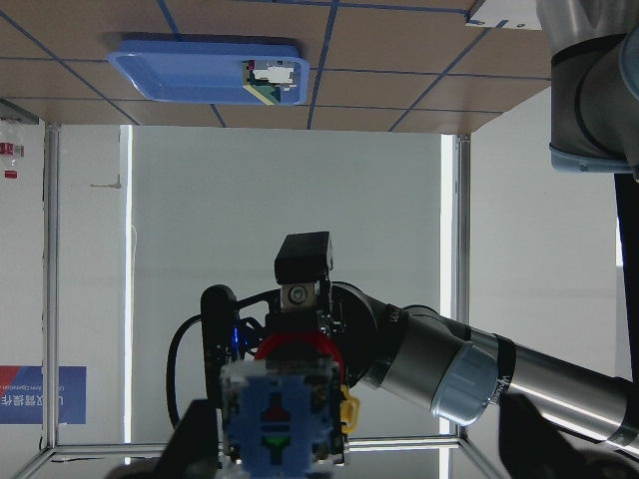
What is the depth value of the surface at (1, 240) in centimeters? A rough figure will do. 233
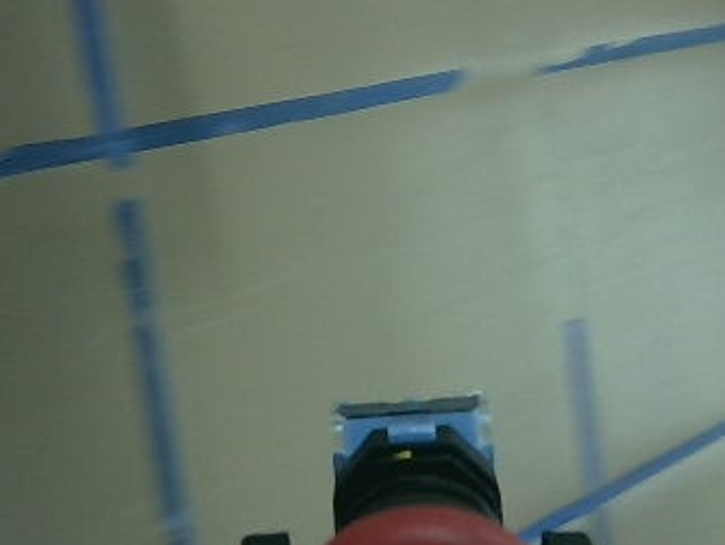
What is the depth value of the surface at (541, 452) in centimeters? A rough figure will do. 54
